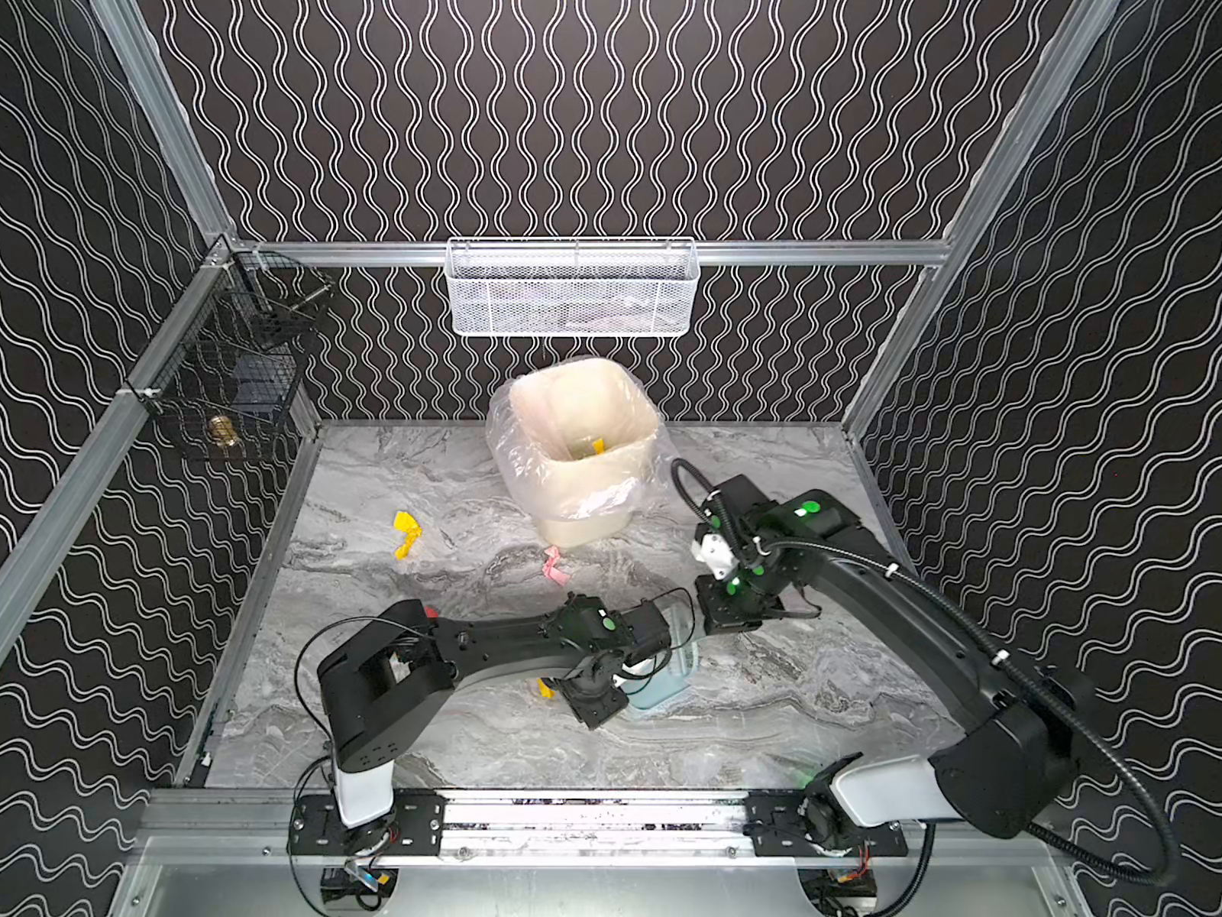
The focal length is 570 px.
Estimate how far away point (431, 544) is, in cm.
104.5
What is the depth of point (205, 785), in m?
0.795
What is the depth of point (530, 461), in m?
0.841
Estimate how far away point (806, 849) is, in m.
0.740
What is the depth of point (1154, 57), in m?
0.638
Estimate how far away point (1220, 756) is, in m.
0.555
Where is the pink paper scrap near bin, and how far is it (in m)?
(553, 555), 1.000 m
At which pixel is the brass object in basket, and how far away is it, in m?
(221, 429), 0.834 m
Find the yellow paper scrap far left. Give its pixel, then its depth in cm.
(402, 520), 105.9 cm
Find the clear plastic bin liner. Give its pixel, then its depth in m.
(571, 440), 1.059 m
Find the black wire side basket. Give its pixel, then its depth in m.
(226, 387), 0.947 m
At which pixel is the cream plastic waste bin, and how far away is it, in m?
(587, 427), 1.040 m
